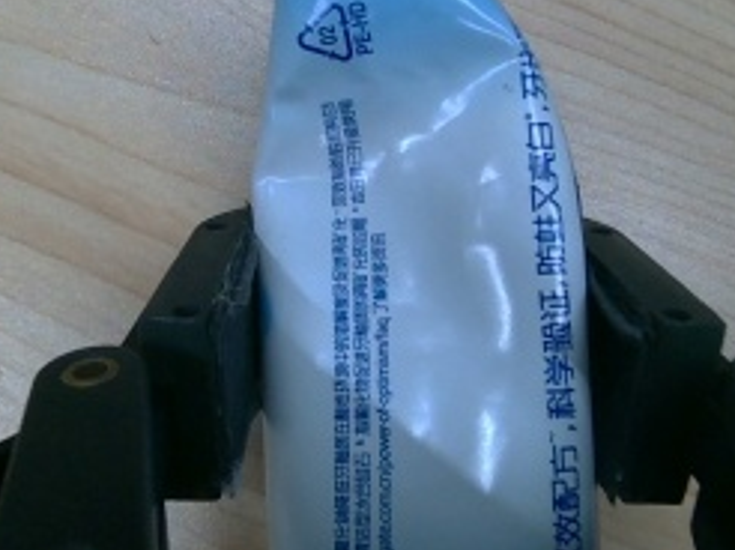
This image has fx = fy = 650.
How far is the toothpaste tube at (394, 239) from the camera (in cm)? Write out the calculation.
Actual size ≈ 3.5 cm
Edges: (262, 246), (578, 231)
Size in the image = √((578 − 262)² + (246 − 231)²) = 316 px
Depth = focal length × actual size ÷ size in the image = 650 × 3.5 ÷ 316 = 7.2 cm
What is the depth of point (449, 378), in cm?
7.7
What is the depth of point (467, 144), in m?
0.071
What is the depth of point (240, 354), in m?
0.073
